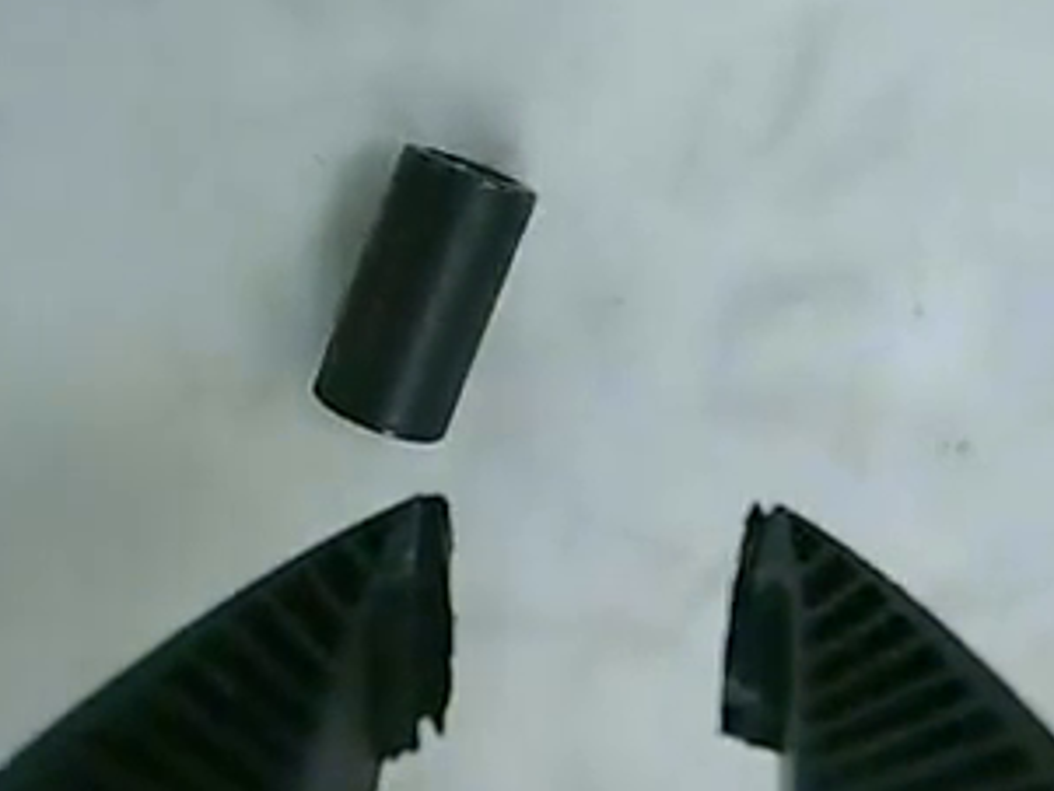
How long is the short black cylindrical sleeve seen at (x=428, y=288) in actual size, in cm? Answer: ~3.5 cm
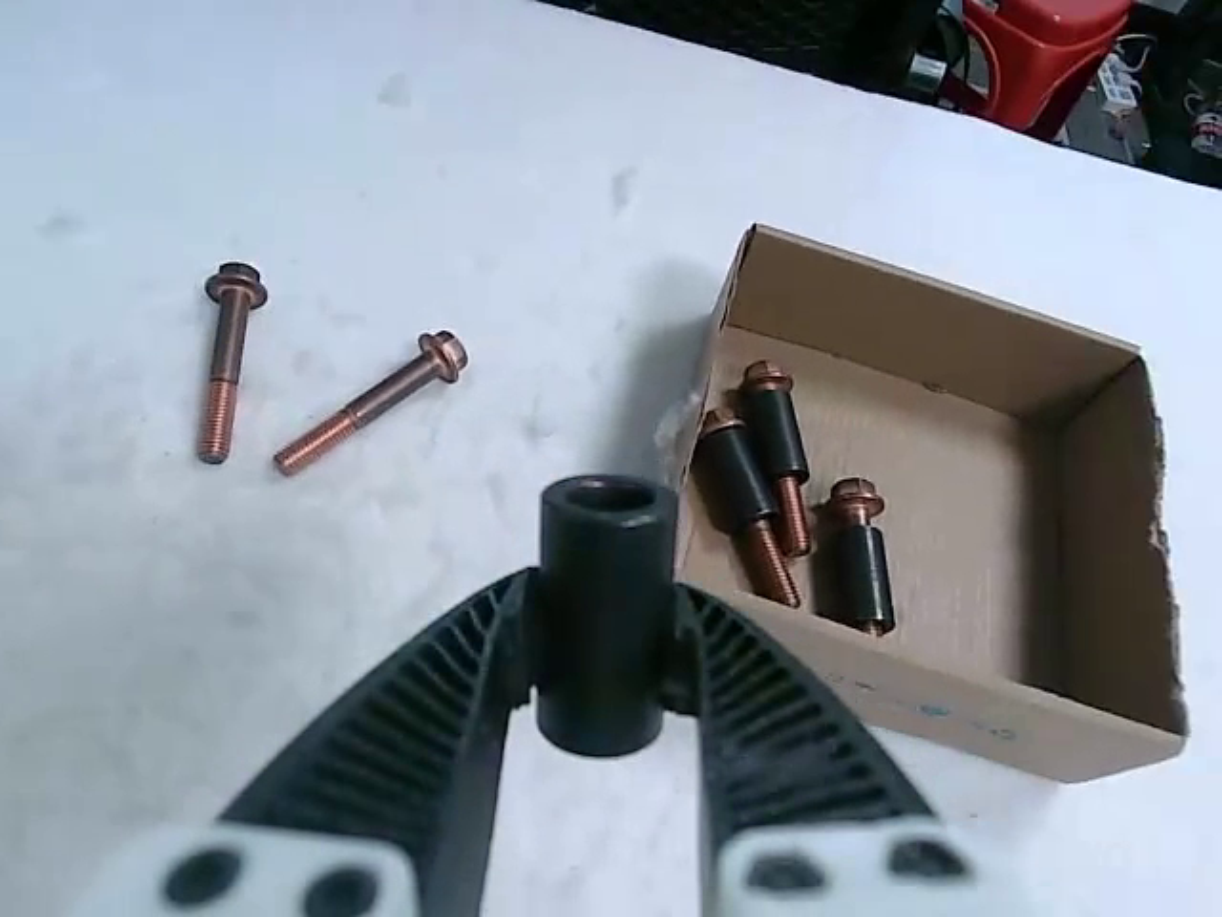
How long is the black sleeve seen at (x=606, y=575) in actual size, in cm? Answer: ~4.3 cm
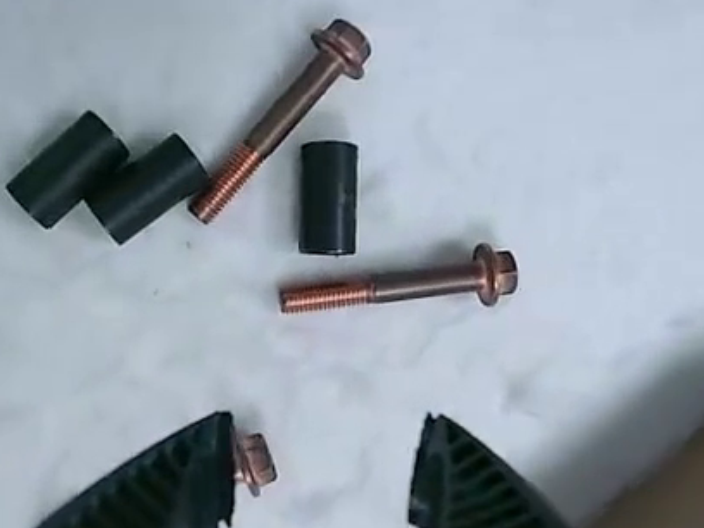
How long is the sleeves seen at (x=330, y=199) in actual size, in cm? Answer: ~3.4 cm
